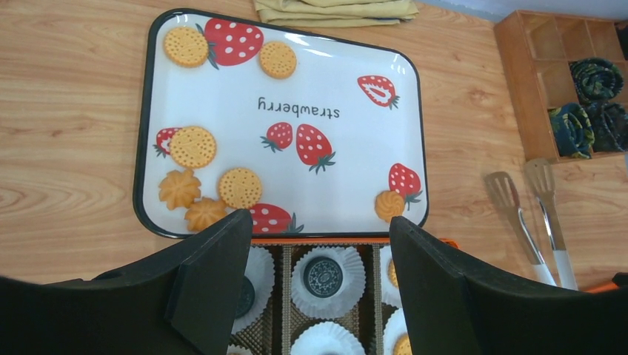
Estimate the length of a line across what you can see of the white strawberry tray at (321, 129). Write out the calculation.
Real size ≈ 35.7 cm
Edge pixels: (141, 123), (421, 123)
Size in the image = 421 - 141 = 280 px
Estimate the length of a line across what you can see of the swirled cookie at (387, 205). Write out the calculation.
Real size ≈ 4.1 cm
Edge pixels: (377, 213), (402, 196)
Size in the image = sqrt((402 - 377)^2 + (213 - 196)^2) = 30 px
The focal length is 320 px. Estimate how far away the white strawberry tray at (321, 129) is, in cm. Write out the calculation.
Depth = focal length * real size / size in the image = 320 * 35.7 / 280 = 40.8 cm
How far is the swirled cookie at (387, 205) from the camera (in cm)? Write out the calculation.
Depth = focal length * real size / size in the image = 320 * 4.1 / 30 = 43.7 cm
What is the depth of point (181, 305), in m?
0.079
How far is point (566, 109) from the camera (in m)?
0.494
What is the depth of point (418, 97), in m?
0.459
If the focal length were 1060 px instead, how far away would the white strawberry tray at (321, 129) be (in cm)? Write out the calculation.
Depth = focal length * real size / size in the image = 1060 * 35.7 / 280 = 135.2 cm
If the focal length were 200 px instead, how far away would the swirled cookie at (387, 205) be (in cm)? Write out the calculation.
Depth = focal length * real size / size in the image = 200 * 4.1 / 30 = 27.3 cm
